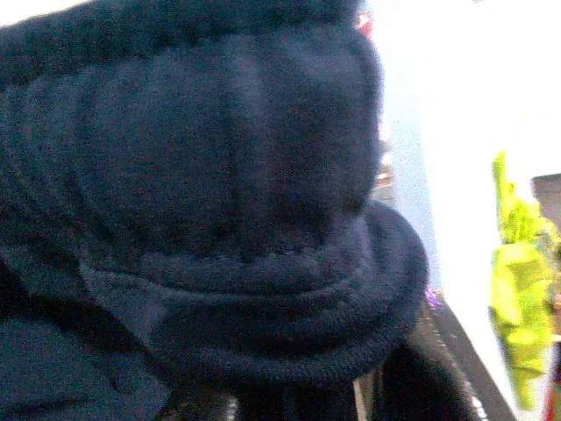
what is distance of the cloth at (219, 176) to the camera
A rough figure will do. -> 0.06 meters
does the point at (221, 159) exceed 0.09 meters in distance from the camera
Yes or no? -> no
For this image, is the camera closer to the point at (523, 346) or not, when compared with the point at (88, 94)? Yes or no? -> no
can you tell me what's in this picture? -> a blurry close-up of dark navy fabric with stitched seams, with a bright yellow-green crumpled item against a white background on the right.
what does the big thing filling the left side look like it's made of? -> soft knit fabric
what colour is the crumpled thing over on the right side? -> bright yellow-green
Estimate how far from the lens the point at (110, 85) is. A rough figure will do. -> 0.06 meters
